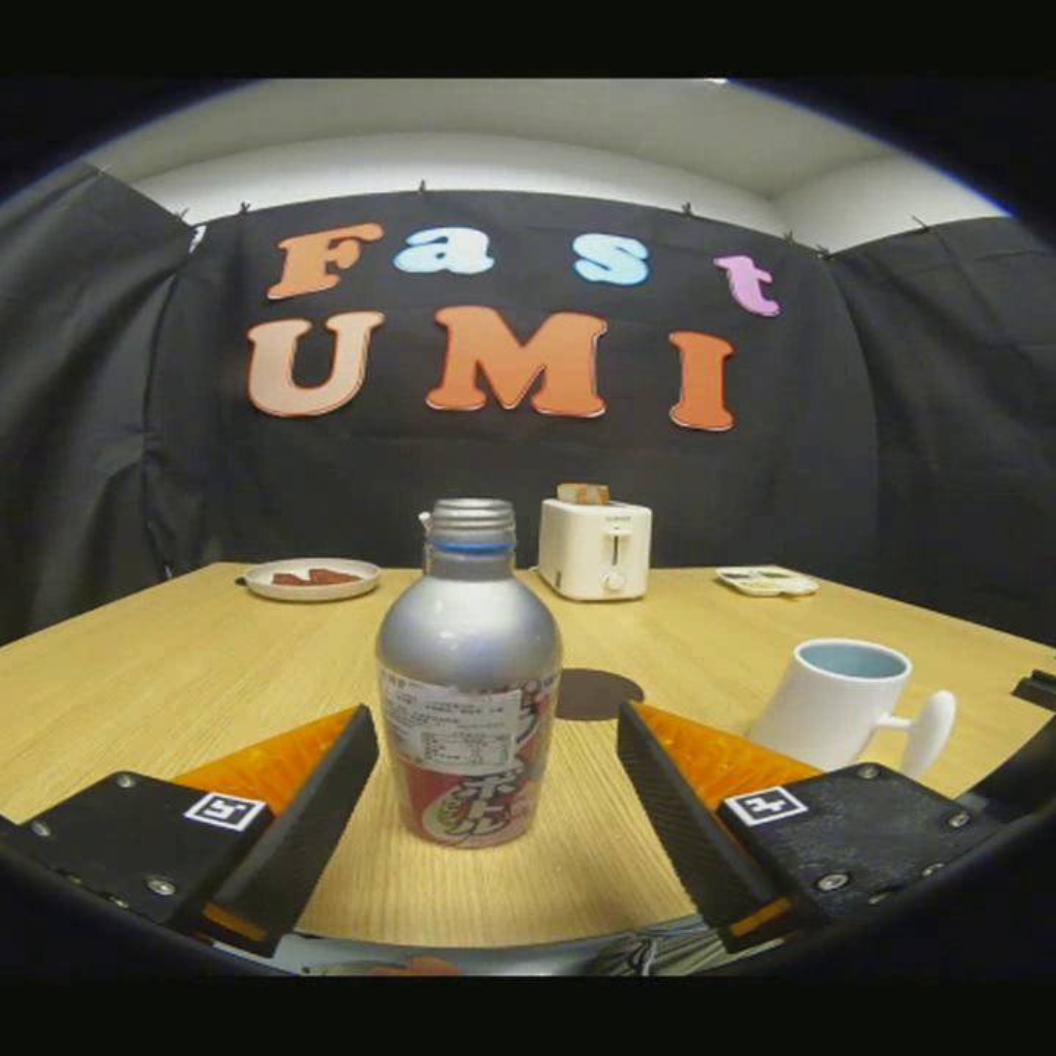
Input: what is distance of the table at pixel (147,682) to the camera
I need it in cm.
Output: about 30.2 cm
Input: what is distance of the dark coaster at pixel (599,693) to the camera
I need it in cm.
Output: about 34.2 cm
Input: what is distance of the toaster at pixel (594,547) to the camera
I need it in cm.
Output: about 60.3 cm
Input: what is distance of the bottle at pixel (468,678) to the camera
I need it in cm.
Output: about 14.8 cm
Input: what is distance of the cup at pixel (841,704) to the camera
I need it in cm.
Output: about 15.9 cm
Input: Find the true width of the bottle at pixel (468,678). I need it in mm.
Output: about 64 mm
